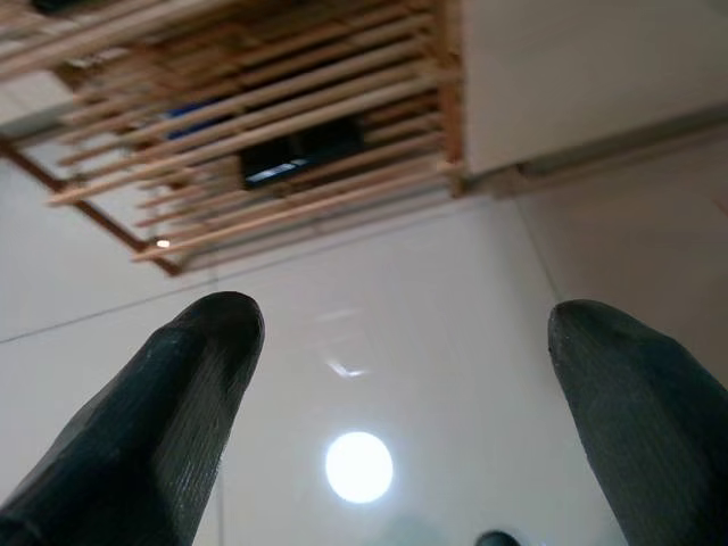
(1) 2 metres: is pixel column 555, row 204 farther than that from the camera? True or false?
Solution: false
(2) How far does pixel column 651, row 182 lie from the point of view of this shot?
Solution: 0.815 metres
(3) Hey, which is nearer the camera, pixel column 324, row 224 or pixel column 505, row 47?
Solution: pixel column 505, row 47
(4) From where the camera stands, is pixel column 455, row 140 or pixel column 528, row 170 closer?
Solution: pixel column 455, row 140
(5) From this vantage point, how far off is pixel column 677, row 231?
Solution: 0.792 metres
